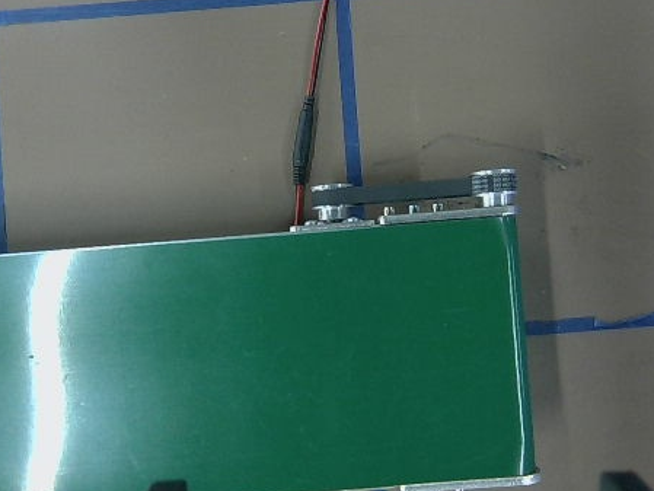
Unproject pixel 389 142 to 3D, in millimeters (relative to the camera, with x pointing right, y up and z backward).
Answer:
(42, 70, -453)

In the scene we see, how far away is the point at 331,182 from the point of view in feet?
1.491

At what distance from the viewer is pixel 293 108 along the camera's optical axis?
0.455m

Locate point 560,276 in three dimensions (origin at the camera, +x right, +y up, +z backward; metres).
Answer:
(0.157, -0.021, -0.451)

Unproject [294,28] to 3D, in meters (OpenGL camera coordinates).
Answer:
(-0.022, 0.147, -0.454)

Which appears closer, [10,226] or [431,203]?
[431,203]

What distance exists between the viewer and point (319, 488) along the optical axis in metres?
0.391

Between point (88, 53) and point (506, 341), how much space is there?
0.332 m

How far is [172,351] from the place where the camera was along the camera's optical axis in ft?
1.303

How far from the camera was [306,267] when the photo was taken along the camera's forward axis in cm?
39.4

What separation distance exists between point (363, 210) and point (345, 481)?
0.541ft

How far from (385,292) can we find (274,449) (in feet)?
0.366

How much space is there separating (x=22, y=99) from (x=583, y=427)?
1.442 feet

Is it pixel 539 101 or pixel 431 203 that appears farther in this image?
pixel 539 101

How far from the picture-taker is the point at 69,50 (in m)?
0.458

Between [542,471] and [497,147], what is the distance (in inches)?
8.69

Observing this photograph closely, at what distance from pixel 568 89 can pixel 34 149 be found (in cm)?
36.4

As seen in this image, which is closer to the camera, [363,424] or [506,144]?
[363,424]

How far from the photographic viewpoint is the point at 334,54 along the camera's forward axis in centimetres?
45.3

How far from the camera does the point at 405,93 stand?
1.485ft

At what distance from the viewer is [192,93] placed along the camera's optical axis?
0.456 m
